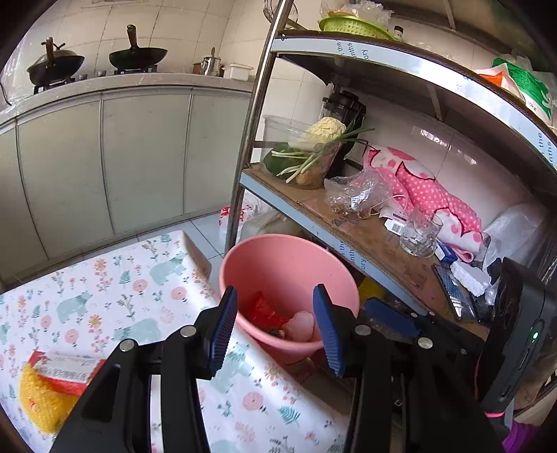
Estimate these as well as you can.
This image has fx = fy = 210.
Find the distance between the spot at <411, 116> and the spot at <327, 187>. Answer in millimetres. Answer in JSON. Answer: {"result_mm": 437}
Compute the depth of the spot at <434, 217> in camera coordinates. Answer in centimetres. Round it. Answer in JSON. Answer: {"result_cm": 46}
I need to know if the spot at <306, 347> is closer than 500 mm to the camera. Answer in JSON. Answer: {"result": true}
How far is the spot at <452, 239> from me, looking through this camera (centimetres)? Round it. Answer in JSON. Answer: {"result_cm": 45}
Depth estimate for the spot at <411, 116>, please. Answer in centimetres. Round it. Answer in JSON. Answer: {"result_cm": 53}
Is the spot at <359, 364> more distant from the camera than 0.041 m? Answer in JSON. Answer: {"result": true}
